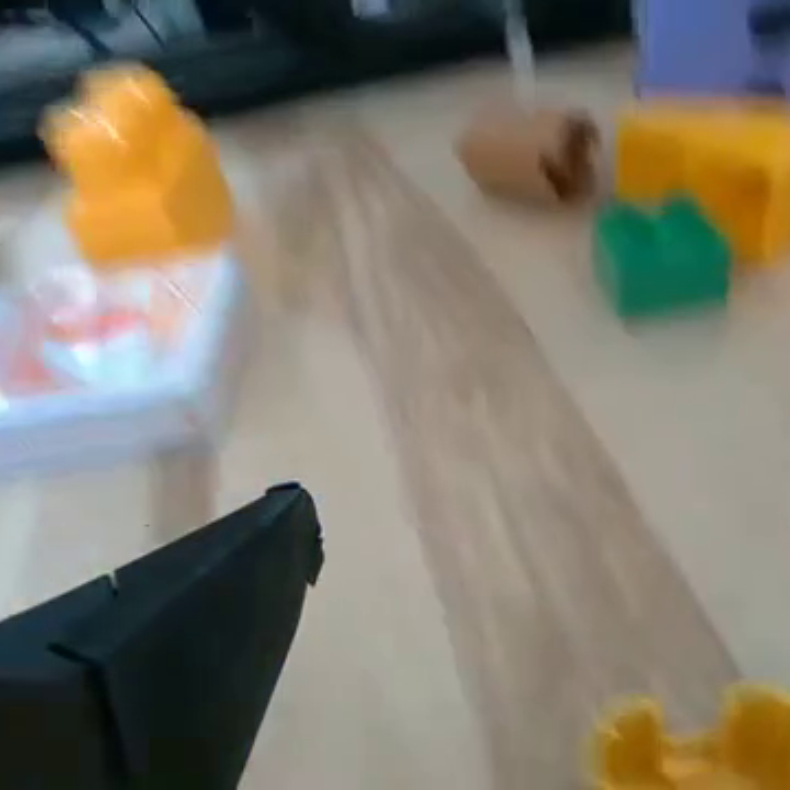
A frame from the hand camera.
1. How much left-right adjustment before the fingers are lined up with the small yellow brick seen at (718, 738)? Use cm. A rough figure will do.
2 centimeters to the right.
